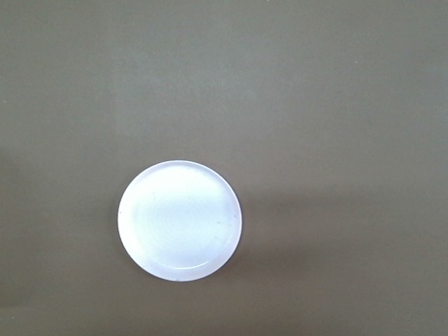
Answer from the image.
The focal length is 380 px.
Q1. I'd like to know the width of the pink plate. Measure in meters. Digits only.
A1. 0.186

